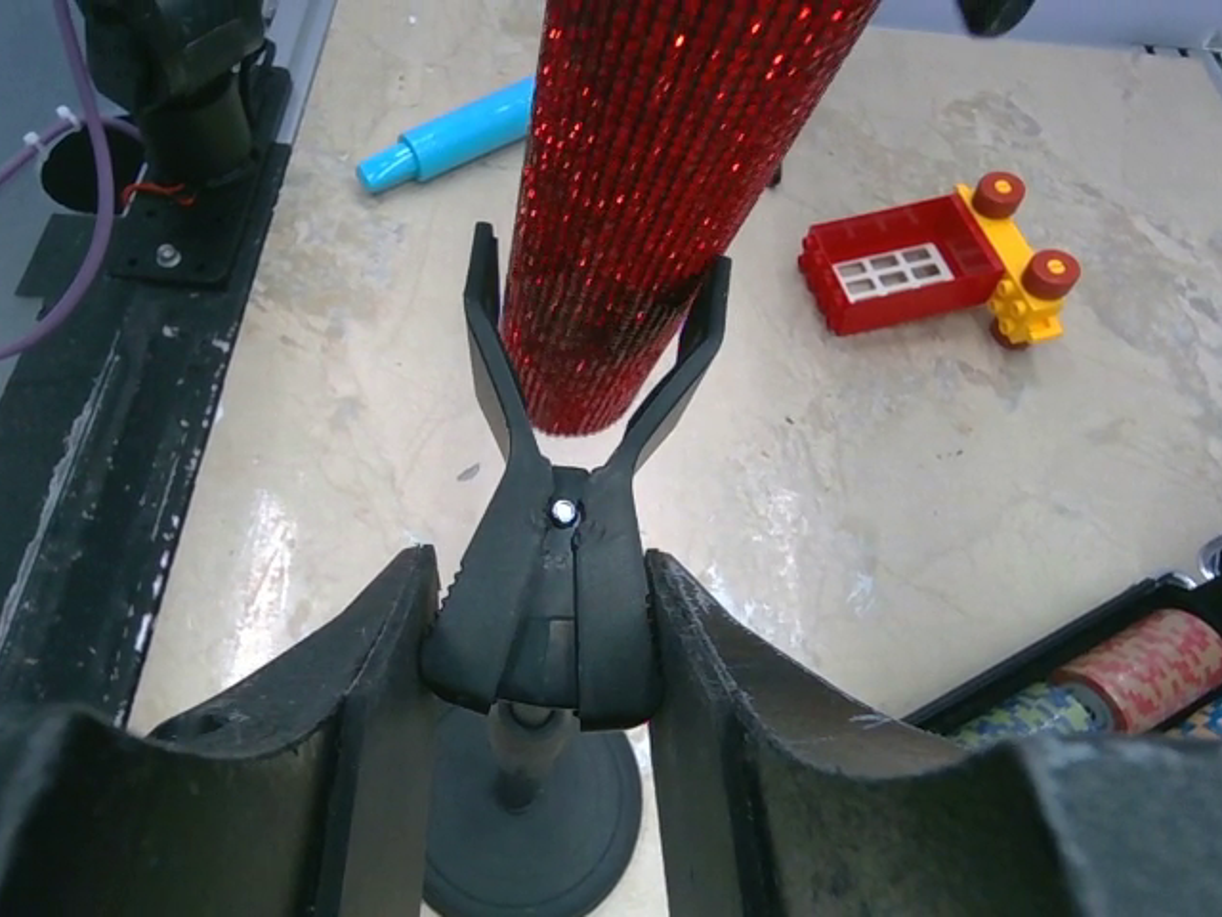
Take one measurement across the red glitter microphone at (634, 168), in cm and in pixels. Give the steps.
Physical span ~ 3.8 cm
Edges: (533, 106), (736, 232)
Span in pixels = sqrt((736 - 533)**2 + (232 - 106)**2) = 239 px
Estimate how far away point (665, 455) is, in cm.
45.2
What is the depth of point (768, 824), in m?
0.069
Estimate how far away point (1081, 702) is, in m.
0.366
